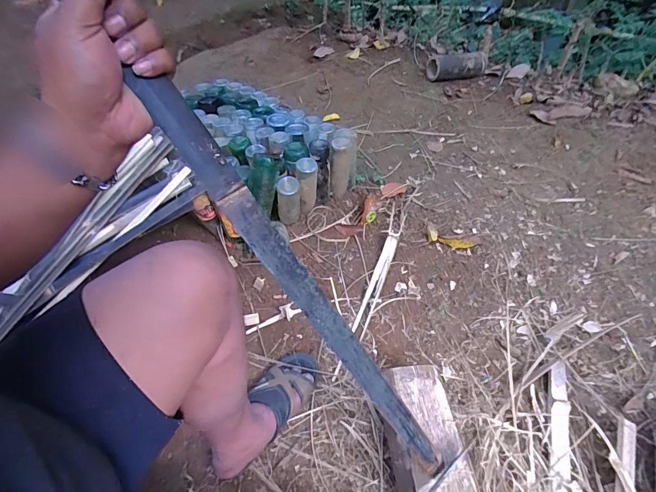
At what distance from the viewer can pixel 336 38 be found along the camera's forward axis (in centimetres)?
205.1

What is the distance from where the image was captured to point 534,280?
952 millimetres

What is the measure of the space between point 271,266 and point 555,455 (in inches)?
26.37

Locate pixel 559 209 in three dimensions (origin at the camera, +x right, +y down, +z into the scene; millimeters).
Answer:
(696, -111, 1115)

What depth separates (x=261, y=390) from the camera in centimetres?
76.3

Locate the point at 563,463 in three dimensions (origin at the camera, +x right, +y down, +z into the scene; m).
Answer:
(0.429, 0.395, 0.673)

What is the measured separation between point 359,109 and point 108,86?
4.631ft

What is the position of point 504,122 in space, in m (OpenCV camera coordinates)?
(0.696, -0.486, 1.459)

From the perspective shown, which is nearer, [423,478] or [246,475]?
[423,478]

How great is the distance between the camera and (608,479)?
0.667 m

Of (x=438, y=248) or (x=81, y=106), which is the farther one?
(x=438, y=248)

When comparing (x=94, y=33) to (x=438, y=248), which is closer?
(x=94, y=33)

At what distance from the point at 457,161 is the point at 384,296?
0.636 m

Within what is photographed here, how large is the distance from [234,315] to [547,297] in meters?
0.798

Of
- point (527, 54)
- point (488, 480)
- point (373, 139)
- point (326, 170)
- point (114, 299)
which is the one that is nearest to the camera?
point (114, 299)

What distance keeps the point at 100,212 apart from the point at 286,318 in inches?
21.00

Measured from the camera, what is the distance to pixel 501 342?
0.849 m

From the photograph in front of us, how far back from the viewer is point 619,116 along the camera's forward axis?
146.0 centimetres

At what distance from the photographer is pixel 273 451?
0.737 m

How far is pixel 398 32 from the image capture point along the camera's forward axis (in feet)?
8.347

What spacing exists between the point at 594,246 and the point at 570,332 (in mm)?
310

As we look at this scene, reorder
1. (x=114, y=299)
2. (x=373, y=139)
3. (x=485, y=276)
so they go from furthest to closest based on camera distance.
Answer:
(x=373, y=139) > (x=485, y=276) > (x=114, y=299)

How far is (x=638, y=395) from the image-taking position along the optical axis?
29.83 inches
